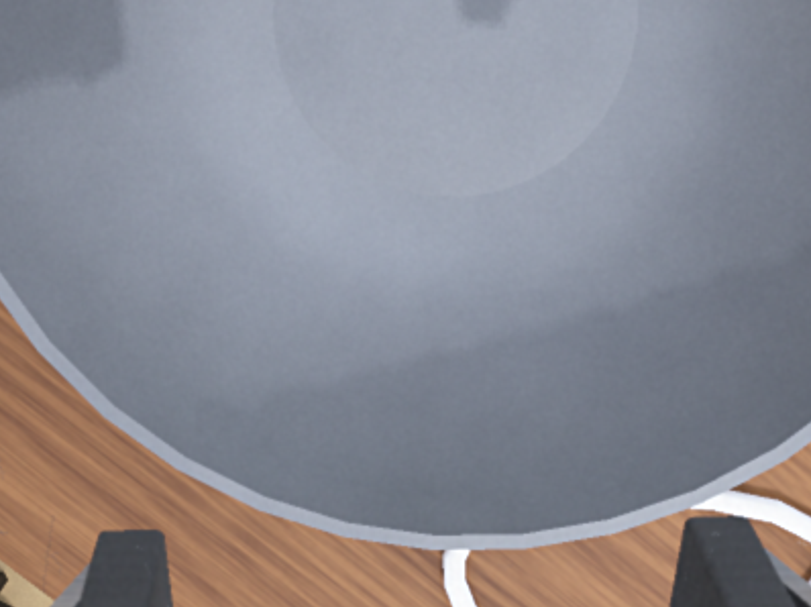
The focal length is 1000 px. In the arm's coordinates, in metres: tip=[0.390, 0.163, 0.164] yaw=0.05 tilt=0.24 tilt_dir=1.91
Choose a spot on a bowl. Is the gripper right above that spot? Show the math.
Bowl: pixel (418, 155)
Spot straight below the gripper: (416, 317)
Error right in the image ≈ 0.001 m
Error up in the image ≈ 0.035 m
Image right, in the arm's axes = (cos(yaw), sin(yaw)) = (cos(0.05), sin(0.05)) = (0.999, 0.050)
Image up, in the arm's axes = (-sin(yaw), cos(yaw)) = (-0.050, 0.999)
Move = error right × image right + error up × image up = 0.001 × (0.999, 0.050) + 0.035 × (-0.050, 0.999) = (-0.001, 0.035) m
Target = tip + move = (0.390, 0.163) + (-0.001, 0.035) = (0.389, 0.198) m
Length of the move = √((-0.001)² + 0.035²) = 0.035 m
Lined up (within 0.02 m)? 0.035 ≥ 0.02, so no
